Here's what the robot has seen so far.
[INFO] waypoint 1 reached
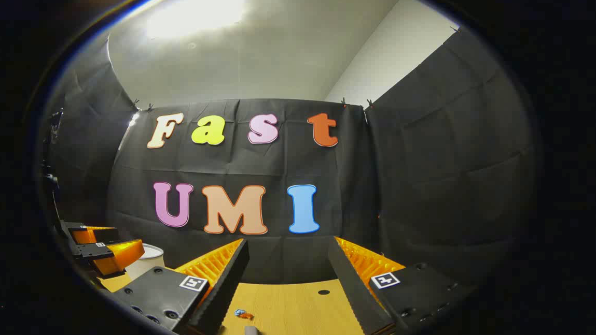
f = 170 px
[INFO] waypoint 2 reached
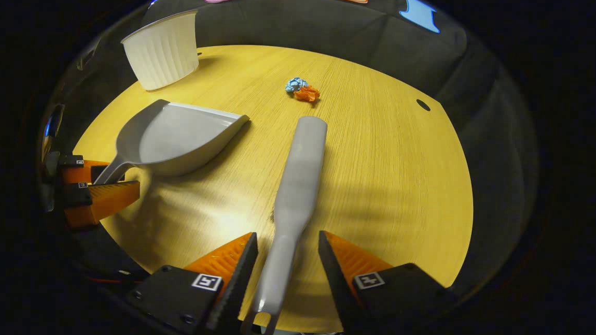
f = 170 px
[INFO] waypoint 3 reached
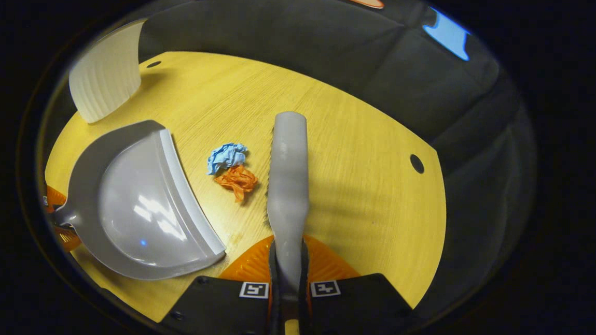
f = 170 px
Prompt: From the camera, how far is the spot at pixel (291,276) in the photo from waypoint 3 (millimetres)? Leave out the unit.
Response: 87

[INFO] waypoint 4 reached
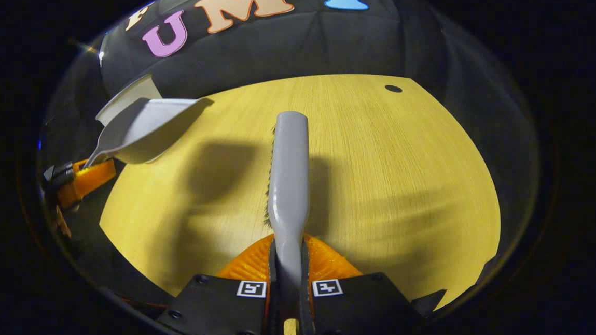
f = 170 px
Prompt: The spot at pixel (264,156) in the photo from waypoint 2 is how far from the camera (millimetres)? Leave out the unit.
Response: 219

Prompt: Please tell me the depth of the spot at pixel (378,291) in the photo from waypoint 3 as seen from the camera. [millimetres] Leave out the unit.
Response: 51

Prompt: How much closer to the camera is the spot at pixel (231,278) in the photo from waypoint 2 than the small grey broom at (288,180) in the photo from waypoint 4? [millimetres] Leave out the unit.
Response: 47

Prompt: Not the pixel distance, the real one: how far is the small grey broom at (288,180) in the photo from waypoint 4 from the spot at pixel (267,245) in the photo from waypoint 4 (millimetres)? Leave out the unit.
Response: 55

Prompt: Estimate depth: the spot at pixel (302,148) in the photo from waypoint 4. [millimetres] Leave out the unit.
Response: 132

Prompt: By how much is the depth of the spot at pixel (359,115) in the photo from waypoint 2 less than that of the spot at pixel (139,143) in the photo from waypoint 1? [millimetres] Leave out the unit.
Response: 405

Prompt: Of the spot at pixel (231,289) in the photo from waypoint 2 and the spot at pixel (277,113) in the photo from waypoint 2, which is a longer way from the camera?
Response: spot at pixel (277,113) in the photo from waypoint 2

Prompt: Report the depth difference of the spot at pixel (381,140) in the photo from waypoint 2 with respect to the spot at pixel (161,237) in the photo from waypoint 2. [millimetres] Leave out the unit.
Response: 120

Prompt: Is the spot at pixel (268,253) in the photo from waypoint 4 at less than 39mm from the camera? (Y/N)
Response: N

